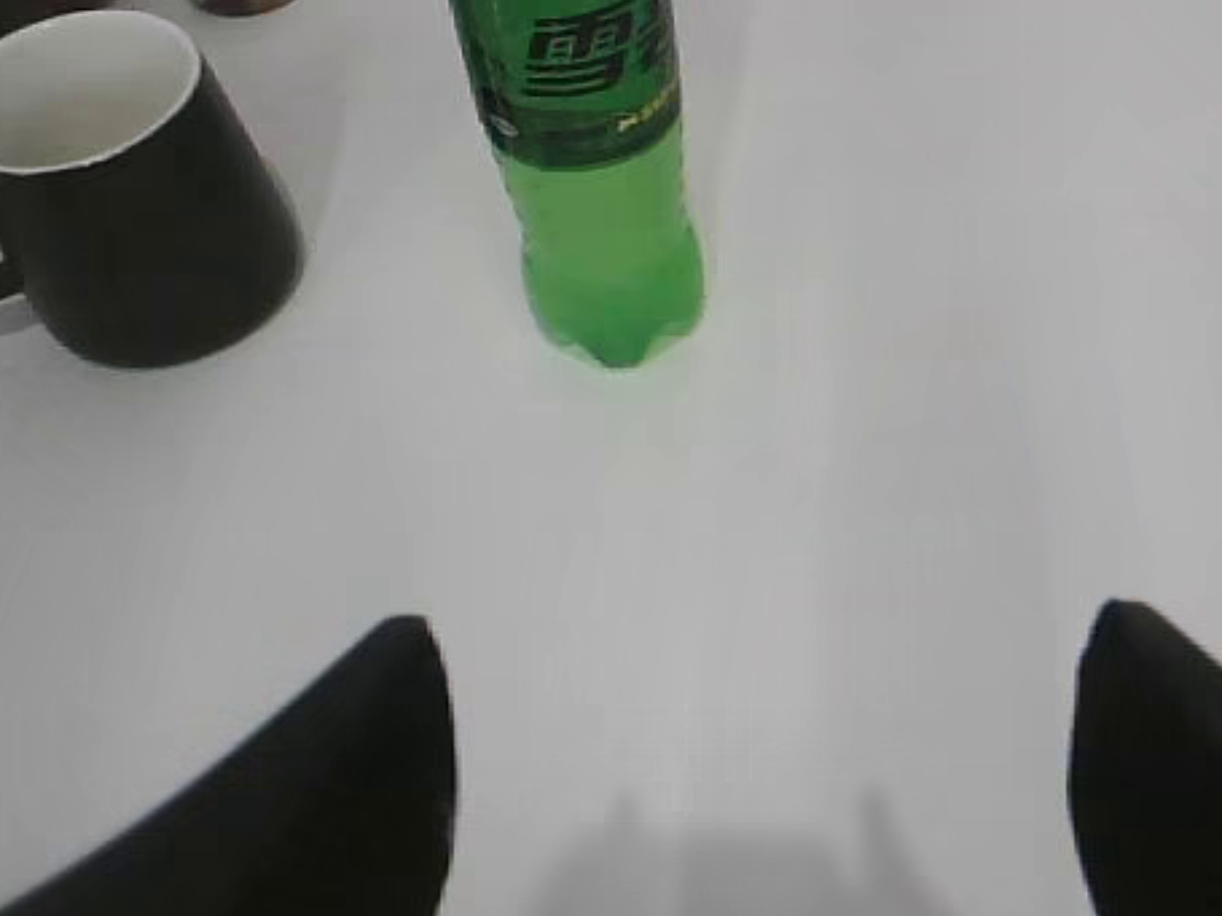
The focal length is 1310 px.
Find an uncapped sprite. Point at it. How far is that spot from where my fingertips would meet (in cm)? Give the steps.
Where the fingertips would meet: pixel (769, 716), depth ~ 12.1 cm
Uncapped sprite: pixel (576, 100), depth ~ 35.0 cm
Forward = object depth - fingertip depth = 35.0 - 12.1 = 22.9 cm
Right of the fingertips ~ -5.3 cm
Down from the fingertips ~ -11.5 cm
Straight-line distance = sqrt(forward**2 + right**2 + down**2) = sqrt(22.9**2 + (-5.3)**2 + (-11.5)**2) = 26.2 cm
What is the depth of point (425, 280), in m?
0.46
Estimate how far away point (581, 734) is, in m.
0.36
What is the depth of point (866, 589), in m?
0.38
